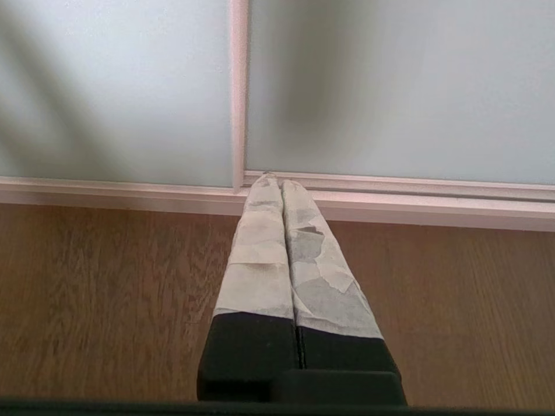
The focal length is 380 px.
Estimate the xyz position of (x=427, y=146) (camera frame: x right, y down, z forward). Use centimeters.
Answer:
(22.1, -9.1, 57.7)

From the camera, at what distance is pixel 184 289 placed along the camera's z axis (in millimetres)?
664

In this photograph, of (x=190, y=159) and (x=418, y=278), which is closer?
(x=190, y=159)

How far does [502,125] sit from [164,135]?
0.478 meters

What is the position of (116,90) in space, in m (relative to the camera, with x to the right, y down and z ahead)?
(-0.208, -0.152, 0.467)

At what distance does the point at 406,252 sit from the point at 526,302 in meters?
0.223

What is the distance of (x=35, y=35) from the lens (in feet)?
1.282

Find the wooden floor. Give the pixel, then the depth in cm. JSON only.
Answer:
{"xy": [43, 291], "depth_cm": 63.8}

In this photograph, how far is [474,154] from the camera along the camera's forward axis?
1.952 feet

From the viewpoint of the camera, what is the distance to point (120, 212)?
716mm

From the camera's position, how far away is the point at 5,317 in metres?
0.612

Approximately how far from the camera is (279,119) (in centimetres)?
52.8

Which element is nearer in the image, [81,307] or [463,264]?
[81,307]

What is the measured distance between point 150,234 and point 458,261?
584 millimetres

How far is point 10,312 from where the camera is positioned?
61.6cm

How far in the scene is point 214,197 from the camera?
27.12 inches

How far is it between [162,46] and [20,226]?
0.503 m

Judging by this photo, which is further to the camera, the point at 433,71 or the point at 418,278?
the point at 418,278
